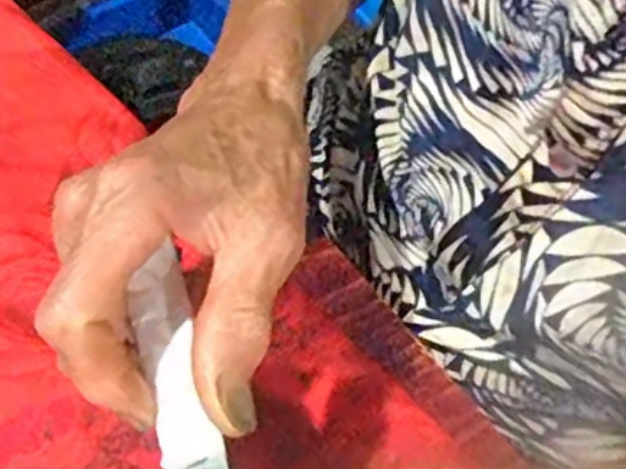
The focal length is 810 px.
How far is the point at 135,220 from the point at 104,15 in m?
0.58

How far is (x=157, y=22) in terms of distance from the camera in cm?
75.5

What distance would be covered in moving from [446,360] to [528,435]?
0.05 m

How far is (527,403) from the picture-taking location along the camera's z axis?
37.9 centimetres

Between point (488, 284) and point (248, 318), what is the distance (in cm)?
14.6

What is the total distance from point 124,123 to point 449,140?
0.15 metres

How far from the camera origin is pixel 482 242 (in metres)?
0.35

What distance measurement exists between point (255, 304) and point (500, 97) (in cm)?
13.5

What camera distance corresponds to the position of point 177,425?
23.4 cm

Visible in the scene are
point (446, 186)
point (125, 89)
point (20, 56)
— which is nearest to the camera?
point (446, 186)

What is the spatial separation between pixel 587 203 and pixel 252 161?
0.12m

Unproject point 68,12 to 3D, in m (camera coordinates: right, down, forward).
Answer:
(-0.228, -0.208, 0.731)

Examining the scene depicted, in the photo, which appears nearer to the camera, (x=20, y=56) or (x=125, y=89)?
(x=20, y=56)

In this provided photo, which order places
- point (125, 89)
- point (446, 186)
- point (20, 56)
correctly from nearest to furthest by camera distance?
point (446, 186), point (20, 56), point (125, 89)

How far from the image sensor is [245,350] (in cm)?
23.2

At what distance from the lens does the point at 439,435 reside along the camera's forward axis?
33.4 cm

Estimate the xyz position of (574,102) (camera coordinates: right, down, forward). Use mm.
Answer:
(81, -41, 274)

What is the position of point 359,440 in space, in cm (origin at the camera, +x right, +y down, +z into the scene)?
(1.7, 8.4, 33.3)

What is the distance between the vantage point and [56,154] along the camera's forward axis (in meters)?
0.38

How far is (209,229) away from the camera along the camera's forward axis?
0.24 metres

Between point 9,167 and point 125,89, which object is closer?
point 9,167

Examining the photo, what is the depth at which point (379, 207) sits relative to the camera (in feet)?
1.33
